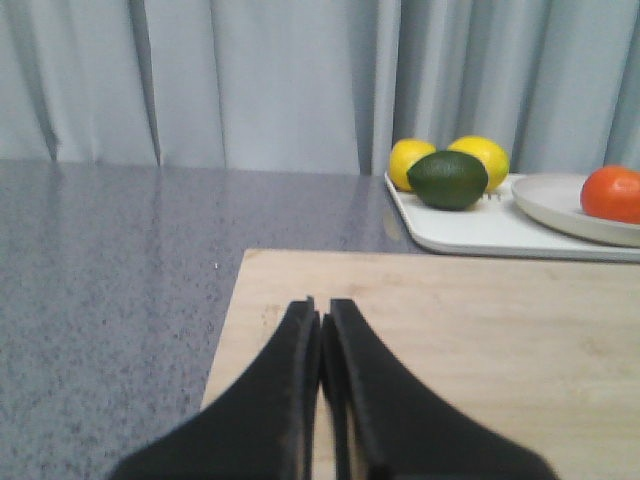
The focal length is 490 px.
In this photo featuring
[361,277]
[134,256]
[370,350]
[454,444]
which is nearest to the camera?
[454,444]

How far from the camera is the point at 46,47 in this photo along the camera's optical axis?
0.61 m

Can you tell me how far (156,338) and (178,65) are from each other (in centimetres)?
42.9

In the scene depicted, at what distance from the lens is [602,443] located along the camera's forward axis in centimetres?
20.9

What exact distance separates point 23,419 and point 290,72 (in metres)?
0.51

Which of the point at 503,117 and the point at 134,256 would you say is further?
the point at 503,117

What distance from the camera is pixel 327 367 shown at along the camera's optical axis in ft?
0.36

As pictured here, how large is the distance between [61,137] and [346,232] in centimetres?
42.5

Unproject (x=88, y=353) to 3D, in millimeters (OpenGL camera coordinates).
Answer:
(-128, -75, -273)

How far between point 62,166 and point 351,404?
2.180ft

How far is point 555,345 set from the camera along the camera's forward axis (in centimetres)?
27.9

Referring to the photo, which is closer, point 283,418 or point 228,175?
point 283,418

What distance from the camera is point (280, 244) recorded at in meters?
0.44

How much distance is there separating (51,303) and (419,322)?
23.7 cm

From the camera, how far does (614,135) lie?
726 mm

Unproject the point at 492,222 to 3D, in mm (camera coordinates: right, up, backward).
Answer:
(181, -5, -518)

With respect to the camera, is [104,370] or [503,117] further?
[503,117]

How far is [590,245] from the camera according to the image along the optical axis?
46.8 centimetres

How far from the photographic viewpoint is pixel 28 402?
0.771ft

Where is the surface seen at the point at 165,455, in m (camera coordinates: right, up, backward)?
(-0.019, -0.029, -0.060)

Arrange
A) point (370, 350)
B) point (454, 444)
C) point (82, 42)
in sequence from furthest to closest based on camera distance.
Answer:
point (82, 42) → point (370, 350) → point (454, 444)

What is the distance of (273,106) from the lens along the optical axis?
658 millimetres

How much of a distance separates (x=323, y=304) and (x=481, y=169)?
30.2 centimetres
